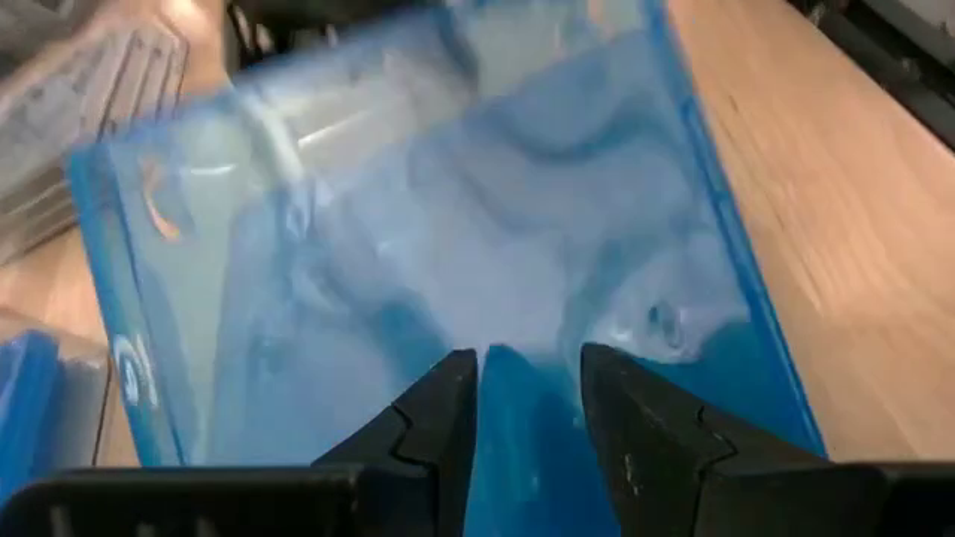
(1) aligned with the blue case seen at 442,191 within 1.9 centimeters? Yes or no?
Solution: no
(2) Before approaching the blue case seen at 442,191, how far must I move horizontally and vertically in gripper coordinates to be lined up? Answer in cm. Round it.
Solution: 2 centimeters to the left / 3 centimeters up
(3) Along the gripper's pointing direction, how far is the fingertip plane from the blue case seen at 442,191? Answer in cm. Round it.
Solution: 6 centimeters
